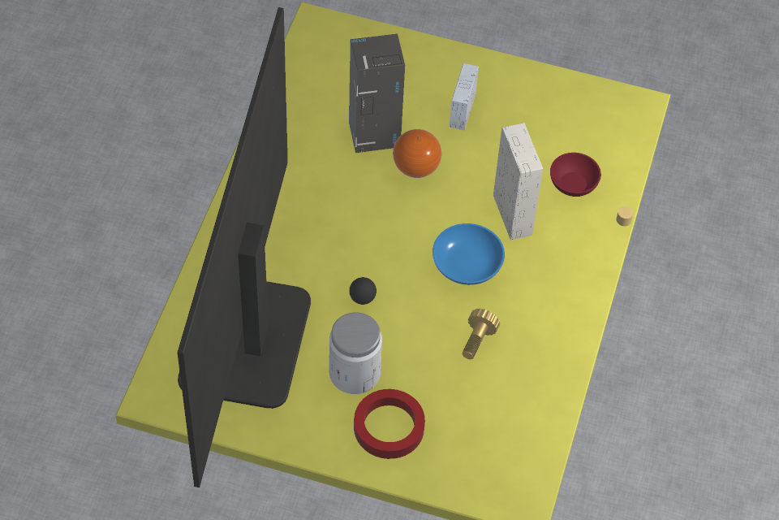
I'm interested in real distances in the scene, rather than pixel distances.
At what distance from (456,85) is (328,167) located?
0.253 meters

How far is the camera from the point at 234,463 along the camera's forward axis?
3.541m

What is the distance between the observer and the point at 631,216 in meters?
2.966

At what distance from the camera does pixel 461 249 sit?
2.941m

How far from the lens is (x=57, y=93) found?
4.042m

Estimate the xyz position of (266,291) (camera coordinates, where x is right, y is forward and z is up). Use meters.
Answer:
(-0.184, 2.755, -0.047)

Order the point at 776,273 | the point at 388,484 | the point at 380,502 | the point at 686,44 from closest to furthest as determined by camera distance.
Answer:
the point at 388,484
the point at 380,502
the point at 776,273
the point at 686,44

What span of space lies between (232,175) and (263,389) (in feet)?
1.443

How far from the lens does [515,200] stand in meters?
2.871

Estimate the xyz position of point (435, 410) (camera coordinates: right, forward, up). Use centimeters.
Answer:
(6.9, 277.7, -22.8)

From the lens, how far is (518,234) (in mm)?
2950

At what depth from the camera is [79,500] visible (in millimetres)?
3486

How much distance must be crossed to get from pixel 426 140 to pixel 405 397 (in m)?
0.455

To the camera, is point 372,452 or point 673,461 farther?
point 673,461

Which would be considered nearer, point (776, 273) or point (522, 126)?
point (522, 126)

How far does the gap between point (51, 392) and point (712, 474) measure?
130.3 centimetres

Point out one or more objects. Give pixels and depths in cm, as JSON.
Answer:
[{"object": "box", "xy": [376, 92], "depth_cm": 292.6}, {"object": "bowl", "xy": [575, 174], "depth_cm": 303.2}]

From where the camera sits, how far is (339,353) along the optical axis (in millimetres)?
2708
